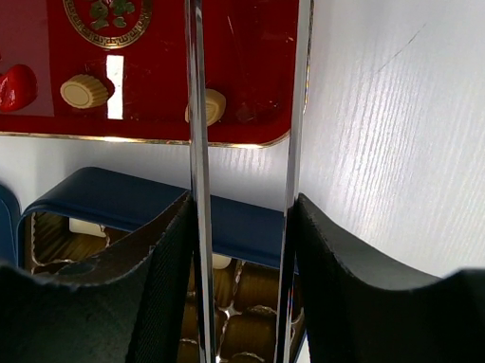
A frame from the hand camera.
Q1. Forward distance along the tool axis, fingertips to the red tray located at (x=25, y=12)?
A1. The fingertips would draw level with the red tray located at (x=25, y=12) after a forward move of 13 cm.

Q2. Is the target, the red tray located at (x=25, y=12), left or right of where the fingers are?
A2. Relative to my fingers, the red tray located at (x=25, y=12) is on my left.

